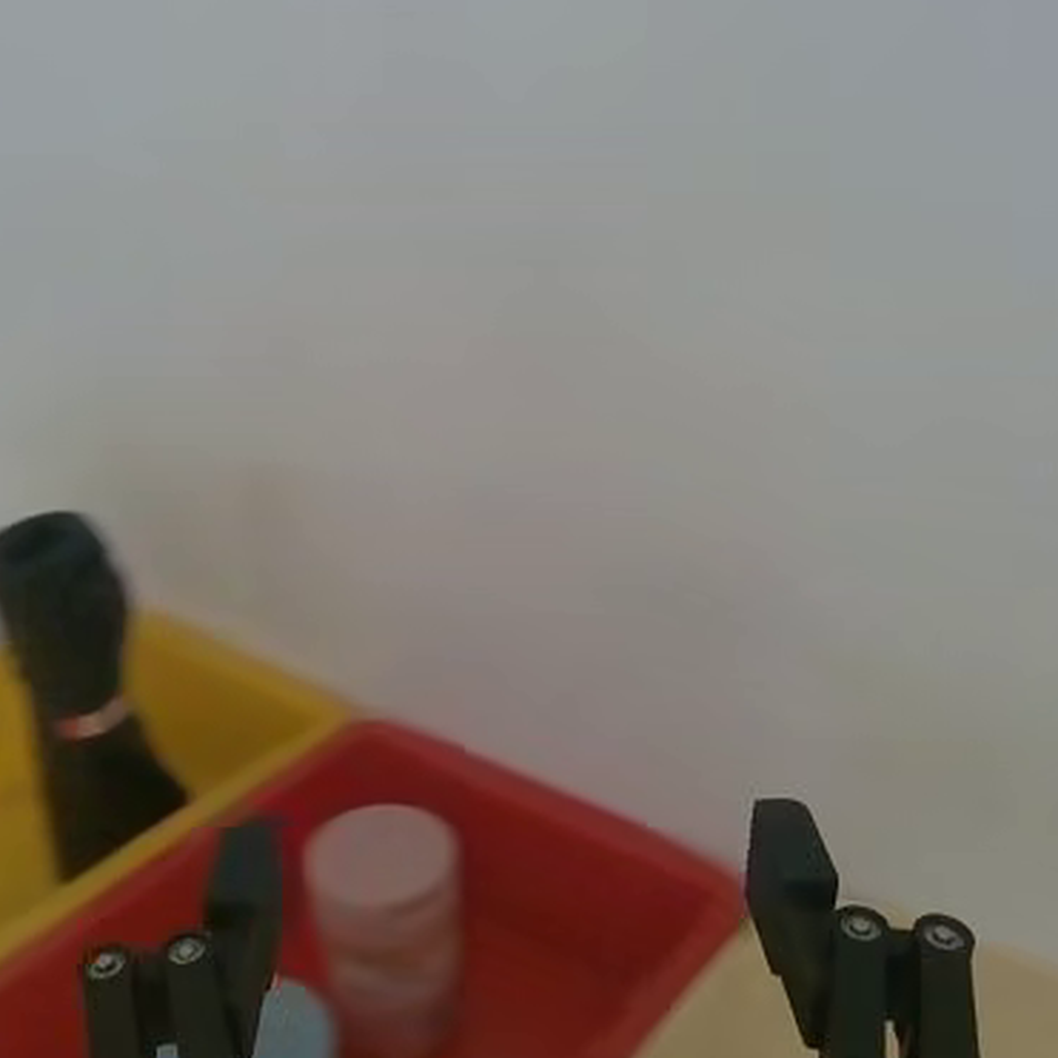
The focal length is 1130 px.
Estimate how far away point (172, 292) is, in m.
0.45
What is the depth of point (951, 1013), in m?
0.14
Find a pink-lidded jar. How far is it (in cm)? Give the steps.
Pixel: (380, 862)
Opposite edges: (319, 936), (459, 931)
Size in the image = sqrt((459 - 319)^2 + (936 - 931)^2) = 140 px
True size ≈ 4.6 cm
Distance from the camera = focal length * true size / size in the image = 1130 * 4.6 / 140 = 37.1 cm
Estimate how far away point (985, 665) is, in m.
0.31
